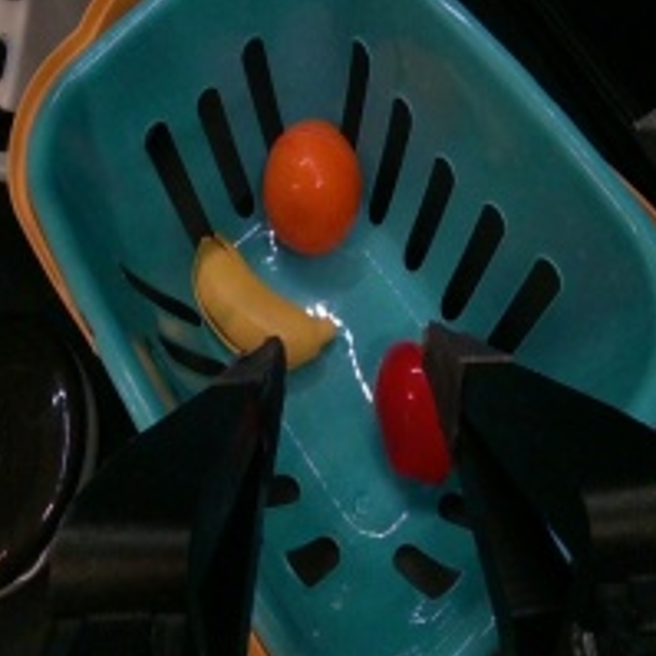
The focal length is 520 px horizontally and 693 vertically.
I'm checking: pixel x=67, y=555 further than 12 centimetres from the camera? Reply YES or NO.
NO

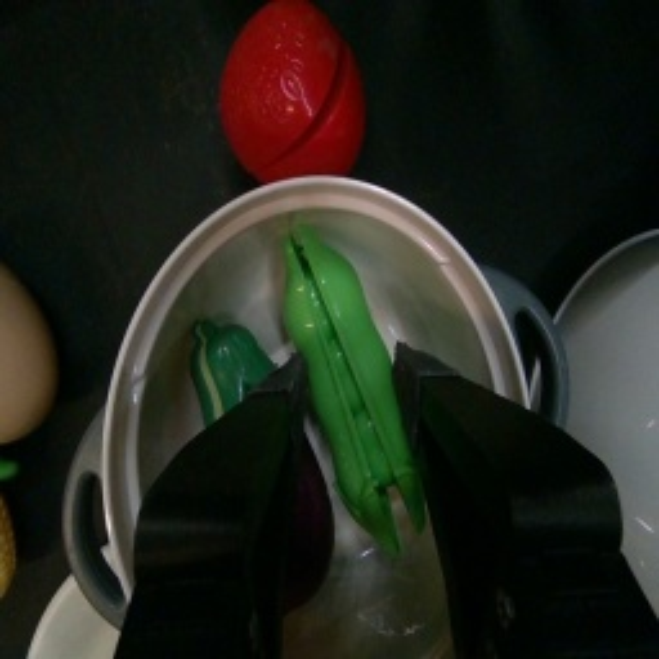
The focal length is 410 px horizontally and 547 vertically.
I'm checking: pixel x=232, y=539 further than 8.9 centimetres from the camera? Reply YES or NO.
NO

